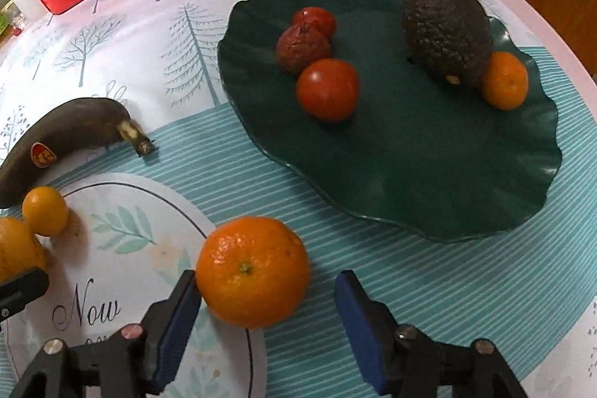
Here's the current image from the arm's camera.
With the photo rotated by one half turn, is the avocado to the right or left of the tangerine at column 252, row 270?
left
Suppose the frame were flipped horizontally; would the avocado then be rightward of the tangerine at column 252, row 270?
no
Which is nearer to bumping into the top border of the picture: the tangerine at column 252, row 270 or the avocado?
the avocado
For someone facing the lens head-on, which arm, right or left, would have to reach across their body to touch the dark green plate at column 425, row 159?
right
